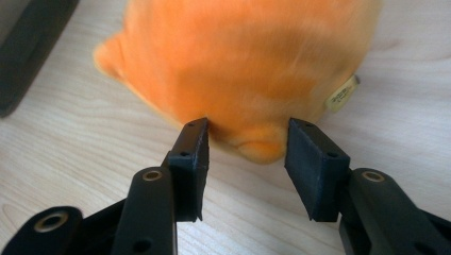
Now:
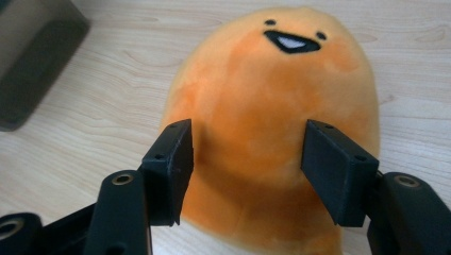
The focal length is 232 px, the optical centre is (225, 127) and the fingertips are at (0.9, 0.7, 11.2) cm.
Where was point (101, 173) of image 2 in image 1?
[97, 161]
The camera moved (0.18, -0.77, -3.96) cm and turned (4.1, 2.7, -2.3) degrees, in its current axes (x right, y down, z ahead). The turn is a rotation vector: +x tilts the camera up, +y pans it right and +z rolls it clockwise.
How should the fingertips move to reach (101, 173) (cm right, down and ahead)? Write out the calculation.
Match in image 1: (97, 161)
Lens distortion: small
With the camera's turn undone = (97, 161) rotated by (-4.1, -2.7, 2.3) degrees = (79, 174)
Shift in x = 79 − 101 = -22 px
Pixels from centre = 79 − 225 = -146 px
Depth = (focal length × move right − pixels from centre × move ahead) / shift = (232 × 0.18 − (-146) × (-3.96)) / (-22) = (41.76 − 578.16) / (-22) = -536.4 / (-22) = 24.4 cm
Right of the camera = (x − centre x) × depth / focal length = (101 − 225) × 24.4 / 232 = -13.0 cm
Down from the camera = (y − centre y) × depth / focal length = (173 − 127) × 24.4 / 232 = 4.8 cm
Offset = (right, down, depth) − fingertips = (-13.0, 4.8, 24.4) − (0.9, 0.7, 11.2) = (-13.9, 4.1, 13.2) cm
Between the fingers? no
